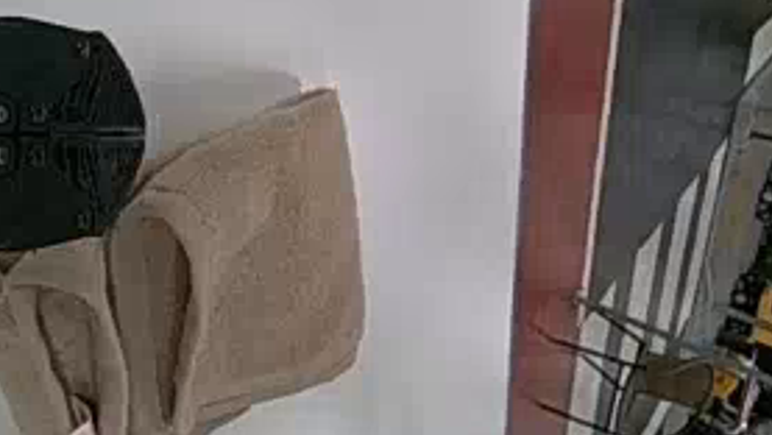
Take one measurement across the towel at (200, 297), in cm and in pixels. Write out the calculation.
Physical size ≈ 19.5 cm
Edge pixels: (1, 386), (358, 227)
Apparent size = √((358 - 1)² + (386 - 227)²) = 391 px
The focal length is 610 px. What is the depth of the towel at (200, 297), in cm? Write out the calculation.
Distance from the camera = focal length × physical size / apparent size = 610 × 19.5 / 391 = 30.4 cm
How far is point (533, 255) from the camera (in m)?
2.974
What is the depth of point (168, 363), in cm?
30.7
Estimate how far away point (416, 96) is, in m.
0.462
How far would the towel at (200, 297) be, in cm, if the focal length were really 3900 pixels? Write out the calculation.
Distance from the camera = focal length × physical size / apparent size = 3900 × 19.5 / 391 = 194.5 cm
